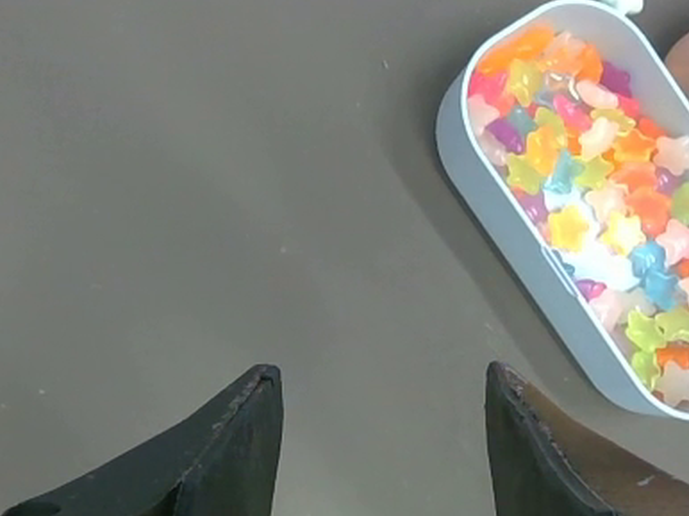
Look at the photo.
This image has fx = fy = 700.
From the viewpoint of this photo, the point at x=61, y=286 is 0.285 m away.
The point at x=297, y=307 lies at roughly 0.302 m from the camera.
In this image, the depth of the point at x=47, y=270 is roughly 0.285 m.
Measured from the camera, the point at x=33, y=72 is 0.297 m away.
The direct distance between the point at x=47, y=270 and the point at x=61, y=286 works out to 0.009 m.
